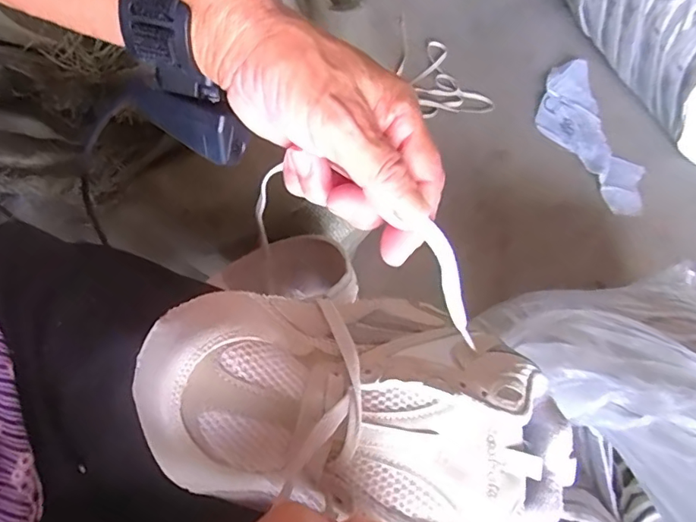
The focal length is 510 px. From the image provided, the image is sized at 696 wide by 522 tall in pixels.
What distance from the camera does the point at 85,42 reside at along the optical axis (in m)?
0.554

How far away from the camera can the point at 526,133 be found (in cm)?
89.6

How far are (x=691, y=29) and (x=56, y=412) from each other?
0.936 m

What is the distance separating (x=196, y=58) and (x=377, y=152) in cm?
9.9

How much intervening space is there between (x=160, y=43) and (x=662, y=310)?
0.608m

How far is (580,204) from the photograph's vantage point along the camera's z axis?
83.4cm

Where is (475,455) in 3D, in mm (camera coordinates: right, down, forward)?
(61, 94, 250)

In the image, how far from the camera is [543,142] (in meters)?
0.884

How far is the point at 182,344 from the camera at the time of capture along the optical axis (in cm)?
22.8

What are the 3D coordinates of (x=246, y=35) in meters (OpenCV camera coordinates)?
(-0.042, -0.094, 0.208)

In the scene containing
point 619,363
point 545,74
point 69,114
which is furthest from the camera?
point 545,74

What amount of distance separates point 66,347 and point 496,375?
0.214m

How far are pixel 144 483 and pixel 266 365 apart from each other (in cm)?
9.4

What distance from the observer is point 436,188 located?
0.766 feet

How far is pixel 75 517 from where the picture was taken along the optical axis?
0.237m

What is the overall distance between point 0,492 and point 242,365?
0.391 ft

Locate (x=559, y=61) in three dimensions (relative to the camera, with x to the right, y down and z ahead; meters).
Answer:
(0.372, -0.352, 0.926)

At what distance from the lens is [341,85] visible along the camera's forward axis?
0.680ft

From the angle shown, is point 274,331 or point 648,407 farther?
point 648,407

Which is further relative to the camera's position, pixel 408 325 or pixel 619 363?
pixel 619 363

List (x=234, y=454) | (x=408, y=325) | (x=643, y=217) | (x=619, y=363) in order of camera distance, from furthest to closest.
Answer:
1. (x=643, y=217)
2. (x=619, y=363)
3. (x=408, y=325)
4. (x=234, y=454)

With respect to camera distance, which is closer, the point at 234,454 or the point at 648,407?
the point at 234,454

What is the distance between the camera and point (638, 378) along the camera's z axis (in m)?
0.469
